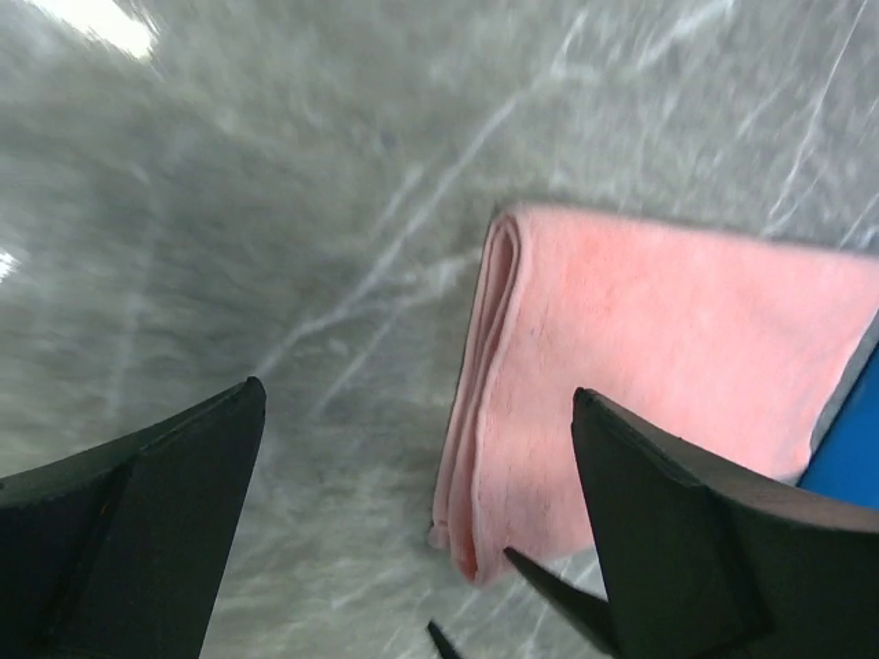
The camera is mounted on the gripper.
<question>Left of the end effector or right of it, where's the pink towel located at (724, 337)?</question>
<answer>Right.</answer>
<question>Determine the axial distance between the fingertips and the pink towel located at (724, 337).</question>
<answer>12.2 centimeters.</answer>
